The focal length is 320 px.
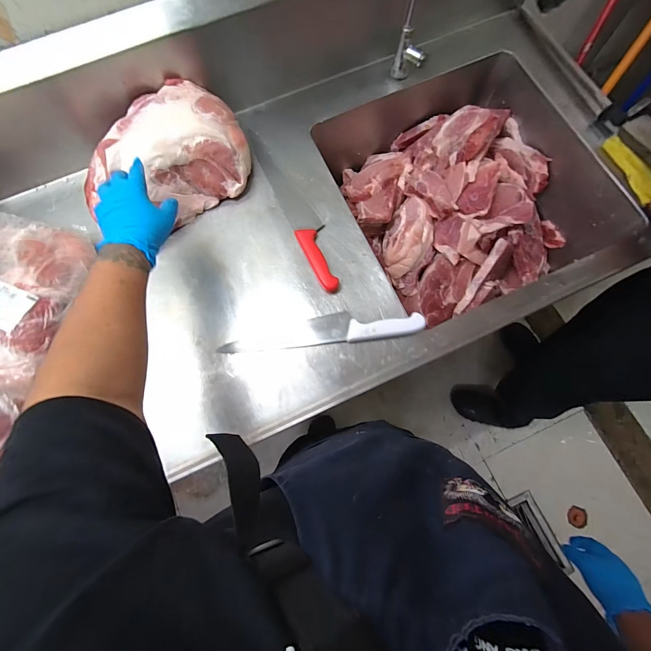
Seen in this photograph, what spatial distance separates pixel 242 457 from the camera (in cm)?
24.6

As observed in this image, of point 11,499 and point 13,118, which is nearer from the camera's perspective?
point 11,499

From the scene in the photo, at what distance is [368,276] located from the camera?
23.97 inches

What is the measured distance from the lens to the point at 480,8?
80.5cm

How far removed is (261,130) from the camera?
69.5cm

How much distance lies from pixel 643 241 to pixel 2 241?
1147mm

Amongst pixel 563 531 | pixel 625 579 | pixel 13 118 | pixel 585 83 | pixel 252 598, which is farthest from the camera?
pixel 563 531

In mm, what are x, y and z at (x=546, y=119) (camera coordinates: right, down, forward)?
(508, -475, 730)

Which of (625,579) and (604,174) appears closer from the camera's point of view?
(625,579)

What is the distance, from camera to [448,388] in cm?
142.1

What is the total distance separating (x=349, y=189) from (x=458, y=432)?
110.0 centimetres

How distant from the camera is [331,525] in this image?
22.6 cm

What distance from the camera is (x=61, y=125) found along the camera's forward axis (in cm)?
66.7

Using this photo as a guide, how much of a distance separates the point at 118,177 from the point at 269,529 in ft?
1.708

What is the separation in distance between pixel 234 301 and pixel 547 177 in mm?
791

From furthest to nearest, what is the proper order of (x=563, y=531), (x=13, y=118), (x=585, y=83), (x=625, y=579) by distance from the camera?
(x=563, y=531) > (x=585, y=83) > (x=13, y=118) > (x=625, y=579)

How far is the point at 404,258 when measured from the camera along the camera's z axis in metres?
0.798

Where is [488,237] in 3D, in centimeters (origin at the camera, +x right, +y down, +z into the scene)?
(41.2, -22.2, 80.1)

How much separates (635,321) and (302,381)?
93.1 cm

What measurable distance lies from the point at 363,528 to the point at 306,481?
67mm

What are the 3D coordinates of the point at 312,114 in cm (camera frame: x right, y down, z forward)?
(-2.9, -47.1, 70.7)

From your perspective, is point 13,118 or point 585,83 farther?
point 585,83

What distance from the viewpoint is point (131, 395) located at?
338 millimetres
